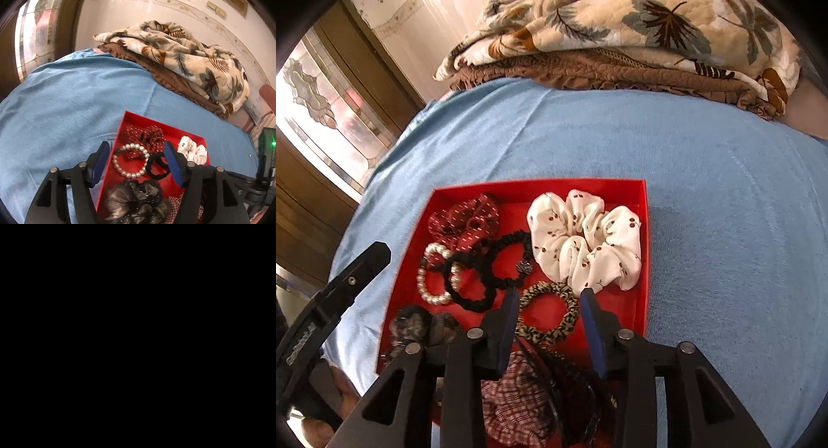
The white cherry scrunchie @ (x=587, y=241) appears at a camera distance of 153 millimeters.
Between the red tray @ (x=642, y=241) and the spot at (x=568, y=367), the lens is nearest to the spot at (x=568, y=367).
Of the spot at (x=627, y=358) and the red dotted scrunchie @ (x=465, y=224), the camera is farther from the red dotted scrunchie @ (x=465, y=224).
